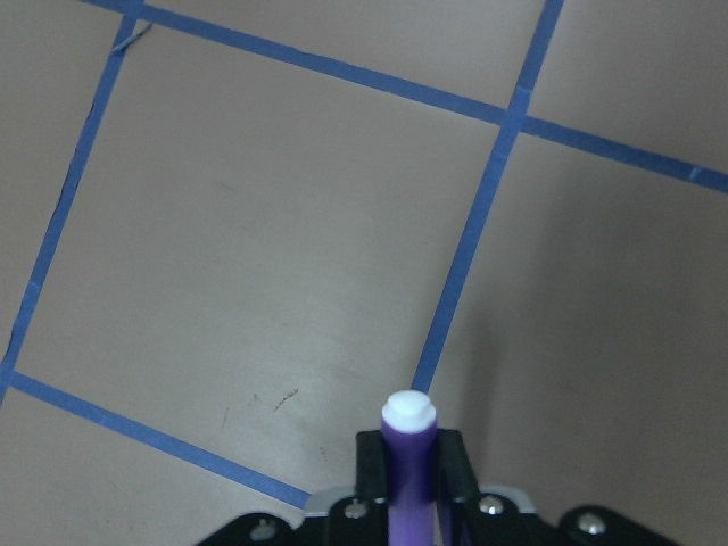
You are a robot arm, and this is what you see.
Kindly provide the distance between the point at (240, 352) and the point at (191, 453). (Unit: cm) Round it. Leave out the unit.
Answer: 7
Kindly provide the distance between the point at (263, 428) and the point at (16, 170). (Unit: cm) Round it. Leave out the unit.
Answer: 23
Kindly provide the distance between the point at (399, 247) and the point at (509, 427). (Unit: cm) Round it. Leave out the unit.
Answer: 12
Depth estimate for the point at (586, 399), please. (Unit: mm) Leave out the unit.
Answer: 296
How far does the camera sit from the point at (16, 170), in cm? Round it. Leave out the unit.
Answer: 34
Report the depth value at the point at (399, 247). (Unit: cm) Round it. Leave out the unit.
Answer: 31
